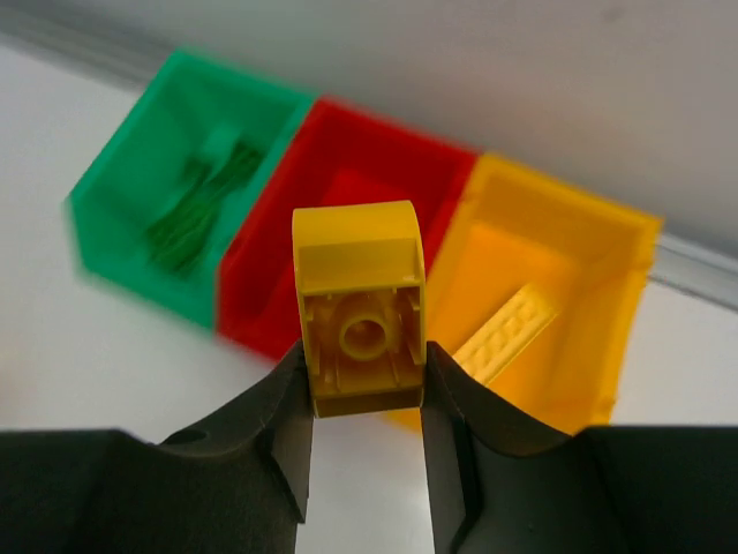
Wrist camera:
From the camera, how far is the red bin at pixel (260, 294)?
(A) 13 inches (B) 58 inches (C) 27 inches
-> (A)
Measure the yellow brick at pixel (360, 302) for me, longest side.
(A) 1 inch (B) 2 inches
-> (B)
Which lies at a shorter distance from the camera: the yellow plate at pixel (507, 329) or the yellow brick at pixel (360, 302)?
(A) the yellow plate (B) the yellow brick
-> (B)
